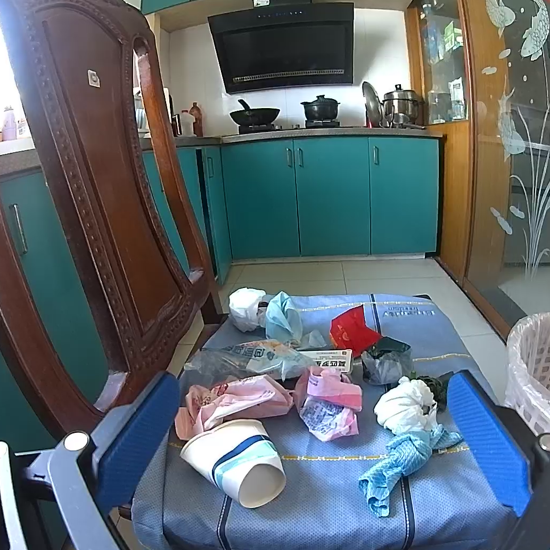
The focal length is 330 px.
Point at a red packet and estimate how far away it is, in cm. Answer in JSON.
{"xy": [350, 332], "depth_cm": 44.9}
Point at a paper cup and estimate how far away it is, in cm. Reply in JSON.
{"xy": [235, 454], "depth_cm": 26.1}
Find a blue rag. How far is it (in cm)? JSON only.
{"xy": [409, 450], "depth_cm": 24.8}
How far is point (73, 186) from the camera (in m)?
0.23
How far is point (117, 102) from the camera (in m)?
0.32
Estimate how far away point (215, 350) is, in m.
0.36
